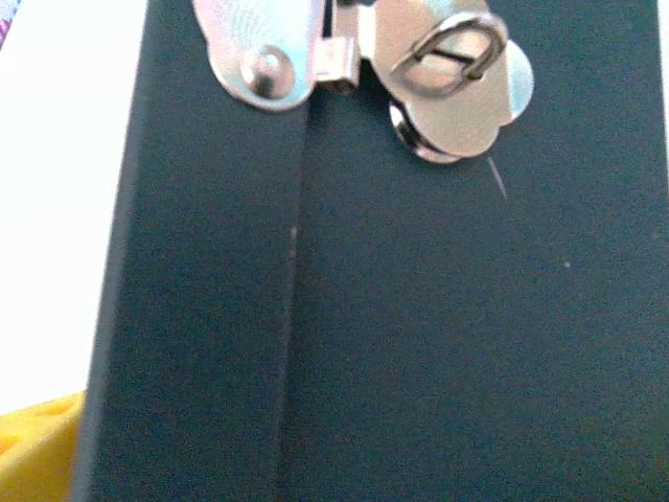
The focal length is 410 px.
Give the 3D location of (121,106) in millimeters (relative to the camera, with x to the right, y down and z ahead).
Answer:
(-147, -103, 288)

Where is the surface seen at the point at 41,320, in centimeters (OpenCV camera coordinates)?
(-20.7, 4.9, 29.2)

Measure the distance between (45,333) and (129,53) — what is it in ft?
0.685

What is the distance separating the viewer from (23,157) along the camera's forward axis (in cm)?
35.3

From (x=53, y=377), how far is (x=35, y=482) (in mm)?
251

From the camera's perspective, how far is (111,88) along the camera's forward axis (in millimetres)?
301

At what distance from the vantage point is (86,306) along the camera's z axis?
10.52 inches

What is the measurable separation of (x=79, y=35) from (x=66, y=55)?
0.072 feet

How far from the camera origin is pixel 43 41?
0.376 meters

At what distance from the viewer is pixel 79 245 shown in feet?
0.931

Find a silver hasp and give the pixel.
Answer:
[440,72]

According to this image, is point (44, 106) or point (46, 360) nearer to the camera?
point (46, 360)

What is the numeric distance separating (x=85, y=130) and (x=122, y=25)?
84mm

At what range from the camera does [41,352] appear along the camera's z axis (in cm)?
28.5

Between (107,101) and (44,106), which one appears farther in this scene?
(44,106)

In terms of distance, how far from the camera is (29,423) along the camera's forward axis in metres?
0.075

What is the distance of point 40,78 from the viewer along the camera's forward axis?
36.6 cm

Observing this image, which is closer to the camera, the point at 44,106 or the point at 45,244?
the point at 45,244
